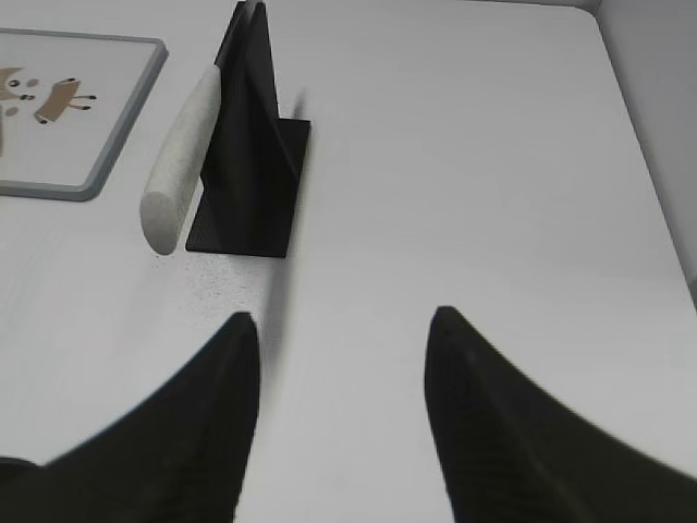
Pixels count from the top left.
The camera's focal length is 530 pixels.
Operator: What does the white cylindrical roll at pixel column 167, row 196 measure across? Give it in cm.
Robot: 2.2
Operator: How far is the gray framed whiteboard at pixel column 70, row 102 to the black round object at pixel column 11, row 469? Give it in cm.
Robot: 33.0
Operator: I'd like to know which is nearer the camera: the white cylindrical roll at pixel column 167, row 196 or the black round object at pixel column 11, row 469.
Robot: white cylindrical roll
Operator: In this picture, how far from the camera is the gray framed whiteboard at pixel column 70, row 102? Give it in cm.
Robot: 50.8
